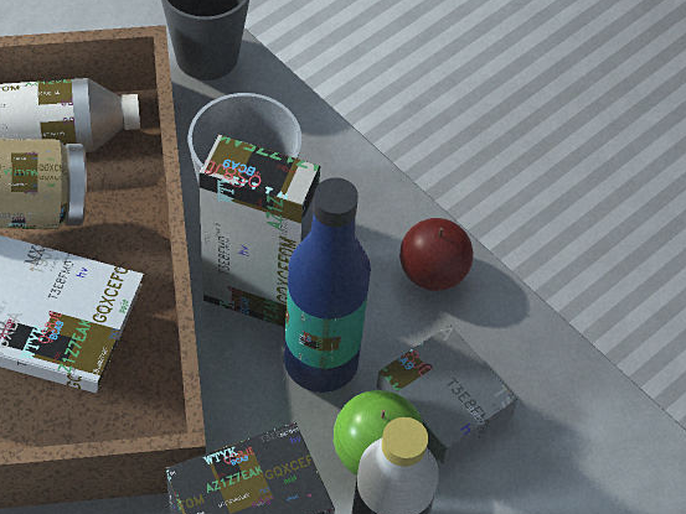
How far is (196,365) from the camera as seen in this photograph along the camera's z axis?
1191mm

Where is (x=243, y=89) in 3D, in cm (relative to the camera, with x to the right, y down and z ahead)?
(-8.9, -15.0, 142.9)

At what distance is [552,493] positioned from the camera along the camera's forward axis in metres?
1.233

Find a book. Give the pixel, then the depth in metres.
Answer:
(13, 305), 1.223 metres

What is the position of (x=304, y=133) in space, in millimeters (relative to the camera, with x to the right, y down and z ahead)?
(-34, -109, 1406)

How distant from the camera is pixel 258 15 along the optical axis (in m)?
2.713

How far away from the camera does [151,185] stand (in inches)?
53.70

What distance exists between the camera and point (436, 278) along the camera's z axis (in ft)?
4.231

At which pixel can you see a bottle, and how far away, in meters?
[326, 294], 1.148 meters

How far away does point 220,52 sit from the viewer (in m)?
1.396

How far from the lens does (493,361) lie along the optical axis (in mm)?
1293

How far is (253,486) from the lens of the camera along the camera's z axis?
1.041m

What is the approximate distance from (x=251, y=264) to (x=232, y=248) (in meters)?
0.021
